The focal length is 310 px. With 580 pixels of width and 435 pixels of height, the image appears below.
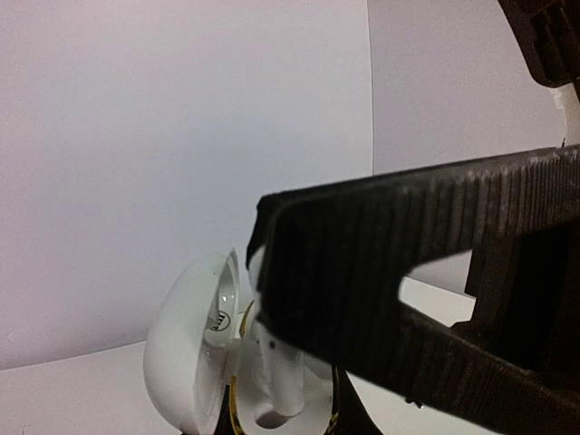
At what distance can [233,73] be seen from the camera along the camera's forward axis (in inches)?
23.72

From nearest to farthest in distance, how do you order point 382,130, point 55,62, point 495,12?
point 55,62 < point 495,12 < point 382,130

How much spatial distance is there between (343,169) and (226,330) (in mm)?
817

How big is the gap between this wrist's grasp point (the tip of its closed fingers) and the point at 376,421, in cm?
37.6

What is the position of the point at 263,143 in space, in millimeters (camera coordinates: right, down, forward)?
(-40, -153, 679)

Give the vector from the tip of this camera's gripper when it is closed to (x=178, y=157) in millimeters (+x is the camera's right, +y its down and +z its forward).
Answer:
(-196, -158, 473)

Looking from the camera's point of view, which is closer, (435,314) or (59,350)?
(59,350)

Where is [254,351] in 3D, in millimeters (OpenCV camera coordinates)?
(-7, 34, 70)

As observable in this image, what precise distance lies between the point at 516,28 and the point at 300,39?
28.58 inches

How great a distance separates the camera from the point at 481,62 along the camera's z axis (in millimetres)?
599

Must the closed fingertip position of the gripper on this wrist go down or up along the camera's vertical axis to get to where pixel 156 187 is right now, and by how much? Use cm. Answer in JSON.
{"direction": "up", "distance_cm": 10.0}

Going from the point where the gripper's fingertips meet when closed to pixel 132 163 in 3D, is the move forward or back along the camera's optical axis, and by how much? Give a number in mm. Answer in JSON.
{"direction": "forward", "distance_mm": 420}

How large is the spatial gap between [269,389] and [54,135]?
0.547 metres

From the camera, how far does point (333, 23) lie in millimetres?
748

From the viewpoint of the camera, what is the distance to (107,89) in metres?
0.458

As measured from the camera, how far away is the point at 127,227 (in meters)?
0.525

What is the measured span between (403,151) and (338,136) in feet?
0.674

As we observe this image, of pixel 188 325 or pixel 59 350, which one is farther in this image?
pixel 59 350

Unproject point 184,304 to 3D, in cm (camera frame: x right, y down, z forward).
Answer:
(-2.3, 2.2, 6.9)

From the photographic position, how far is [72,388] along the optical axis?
1.232ft

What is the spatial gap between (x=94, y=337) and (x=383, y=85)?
0.999 metres

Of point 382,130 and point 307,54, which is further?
point 382,130

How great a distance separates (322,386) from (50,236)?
0.554 metres

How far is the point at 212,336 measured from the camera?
67mm

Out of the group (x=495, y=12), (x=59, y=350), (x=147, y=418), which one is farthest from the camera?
(x=495, y=12)

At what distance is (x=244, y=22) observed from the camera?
1.939ft

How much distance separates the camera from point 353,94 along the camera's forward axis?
2.749ft
